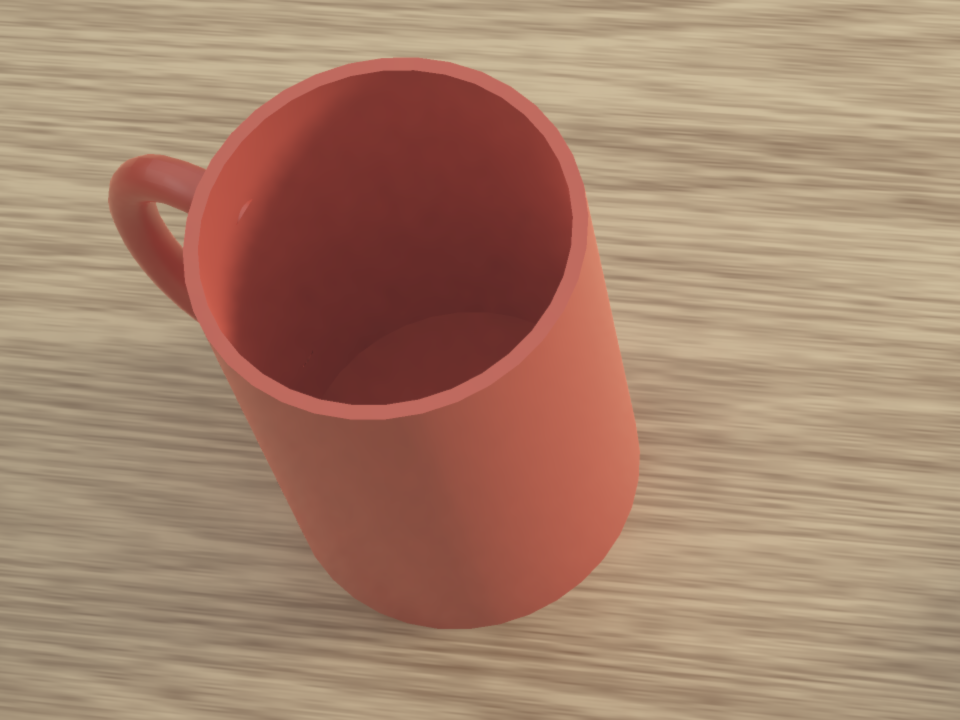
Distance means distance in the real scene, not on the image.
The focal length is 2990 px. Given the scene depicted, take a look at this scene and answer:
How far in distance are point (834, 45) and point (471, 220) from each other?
11.7 cm

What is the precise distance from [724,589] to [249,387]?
0.137 m

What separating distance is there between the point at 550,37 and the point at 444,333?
0.278 ft

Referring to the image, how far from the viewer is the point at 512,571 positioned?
25.19 inches

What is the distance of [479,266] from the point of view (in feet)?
2.204

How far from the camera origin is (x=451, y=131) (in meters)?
0.617

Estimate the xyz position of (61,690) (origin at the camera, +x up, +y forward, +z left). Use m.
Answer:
(-0.074, 0.671, 0.094)

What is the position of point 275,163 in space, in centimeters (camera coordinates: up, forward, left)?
(4.0, 61.1, 4.2)

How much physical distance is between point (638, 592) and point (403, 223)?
0.097m

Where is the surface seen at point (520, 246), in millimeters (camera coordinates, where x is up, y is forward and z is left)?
(25, 655, -9)

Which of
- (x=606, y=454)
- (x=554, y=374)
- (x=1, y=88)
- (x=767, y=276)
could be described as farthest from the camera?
(x=1, y=88)

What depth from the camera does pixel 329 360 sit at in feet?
2.242

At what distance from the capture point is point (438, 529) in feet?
2.011

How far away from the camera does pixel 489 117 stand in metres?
0.604

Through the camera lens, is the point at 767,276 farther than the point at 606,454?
Yes

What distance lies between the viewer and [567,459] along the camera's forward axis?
0.614 m

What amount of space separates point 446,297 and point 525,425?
0.343 feet

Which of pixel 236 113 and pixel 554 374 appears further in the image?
pixel 236 113

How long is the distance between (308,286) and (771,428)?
110 millimetres

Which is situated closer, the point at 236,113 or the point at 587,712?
the point at 587,712

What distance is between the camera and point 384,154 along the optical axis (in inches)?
24.69

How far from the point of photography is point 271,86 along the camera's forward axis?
733mm

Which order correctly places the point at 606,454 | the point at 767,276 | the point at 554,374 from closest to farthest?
1. the point at 554,374
2. the point at 606,454
3. the point at 767,276
